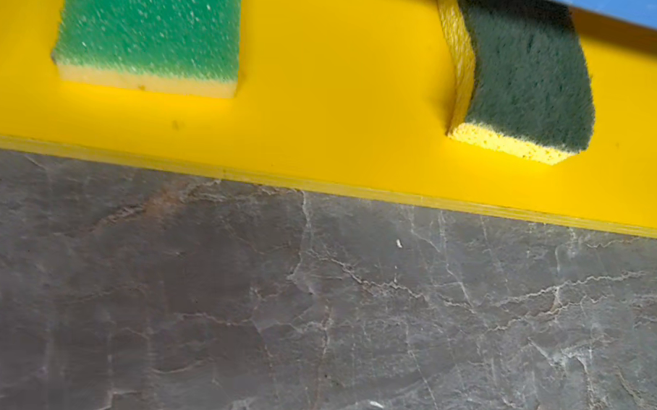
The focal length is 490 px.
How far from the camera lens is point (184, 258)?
0.662ft

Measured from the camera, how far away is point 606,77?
0.289 m

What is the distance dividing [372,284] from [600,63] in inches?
7.52

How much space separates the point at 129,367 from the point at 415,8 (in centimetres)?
21.1

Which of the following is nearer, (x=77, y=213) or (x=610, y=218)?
(x=77, y=213)

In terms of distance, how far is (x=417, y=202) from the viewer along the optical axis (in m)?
0.239

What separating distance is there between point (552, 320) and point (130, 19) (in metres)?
0.231

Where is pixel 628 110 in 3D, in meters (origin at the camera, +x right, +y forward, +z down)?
(0.173, 0.287, -0.051)

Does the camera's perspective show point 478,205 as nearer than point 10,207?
No

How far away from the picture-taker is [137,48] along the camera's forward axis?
0.615ft

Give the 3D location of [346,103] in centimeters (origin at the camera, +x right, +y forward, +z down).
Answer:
(0.8, 23.3, -4.5)

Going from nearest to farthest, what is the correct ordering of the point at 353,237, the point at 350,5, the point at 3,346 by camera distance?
the point at 3,346, the point at 353,237, the point at 350,5

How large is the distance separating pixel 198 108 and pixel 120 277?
7.3 cm

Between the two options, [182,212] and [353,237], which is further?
[353,237]

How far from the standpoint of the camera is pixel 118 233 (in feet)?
0.646

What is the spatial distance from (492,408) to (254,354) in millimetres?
112

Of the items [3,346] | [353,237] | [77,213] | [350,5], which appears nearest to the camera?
[3,346]

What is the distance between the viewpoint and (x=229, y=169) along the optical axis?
20.8cm

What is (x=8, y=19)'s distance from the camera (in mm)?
195

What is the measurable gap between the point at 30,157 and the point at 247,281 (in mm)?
99

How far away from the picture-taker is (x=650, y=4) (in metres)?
0.114

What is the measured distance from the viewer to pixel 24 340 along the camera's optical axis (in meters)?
0.177

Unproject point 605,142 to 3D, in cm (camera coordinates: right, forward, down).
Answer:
(15.3, 27.5, -3.2)
